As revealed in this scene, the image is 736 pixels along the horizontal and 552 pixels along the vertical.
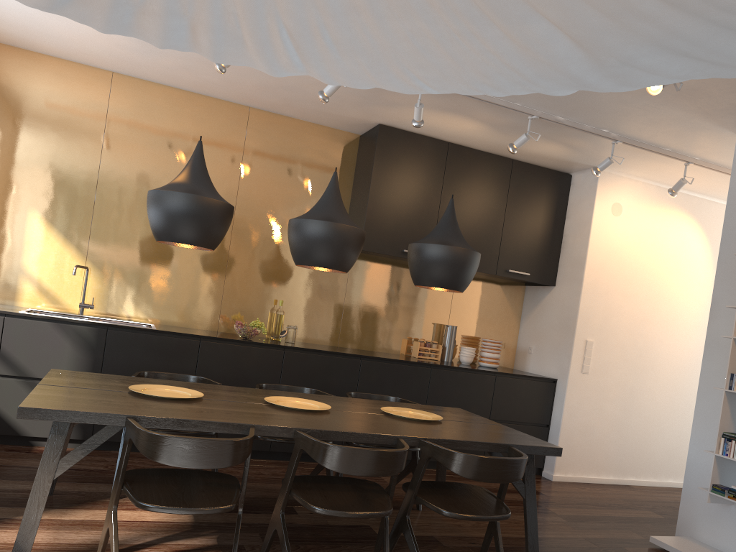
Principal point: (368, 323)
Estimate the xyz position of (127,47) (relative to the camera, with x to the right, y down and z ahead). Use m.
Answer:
(-1.65, -1.90, 4.37)

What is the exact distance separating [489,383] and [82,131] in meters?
3.86

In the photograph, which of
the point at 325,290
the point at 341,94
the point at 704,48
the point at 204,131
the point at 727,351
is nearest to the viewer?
the point at 704,48

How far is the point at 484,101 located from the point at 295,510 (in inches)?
116

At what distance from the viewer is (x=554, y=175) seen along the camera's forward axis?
230 inches

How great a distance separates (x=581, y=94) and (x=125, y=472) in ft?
11.3

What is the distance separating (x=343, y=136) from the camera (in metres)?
5.61

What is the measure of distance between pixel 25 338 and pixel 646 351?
5.13m

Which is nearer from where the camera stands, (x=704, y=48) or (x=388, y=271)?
(x=704, y=48)

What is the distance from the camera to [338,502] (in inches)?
108

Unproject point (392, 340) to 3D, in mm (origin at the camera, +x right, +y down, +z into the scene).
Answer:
(230, 154, 5904)

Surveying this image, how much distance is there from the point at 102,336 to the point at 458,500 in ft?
8.98

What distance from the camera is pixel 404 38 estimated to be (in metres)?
0.55

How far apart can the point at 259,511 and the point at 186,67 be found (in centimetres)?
315

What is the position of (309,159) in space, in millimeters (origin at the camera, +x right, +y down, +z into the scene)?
(-509, -1423, 5520)

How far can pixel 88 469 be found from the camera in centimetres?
396

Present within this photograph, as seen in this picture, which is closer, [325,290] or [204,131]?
[204,131]

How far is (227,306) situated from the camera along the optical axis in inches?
211

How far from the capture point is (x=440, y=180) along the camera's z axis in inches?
215

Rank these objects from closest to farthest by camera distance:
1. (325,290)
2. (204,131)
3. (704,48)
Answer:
1. (704,48)
2. (204,131)
3. (325,290)

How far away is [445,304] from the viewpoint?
6077mm

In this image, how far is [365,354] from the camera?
516cm

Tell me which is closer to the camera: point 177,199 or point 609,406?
point 177,199
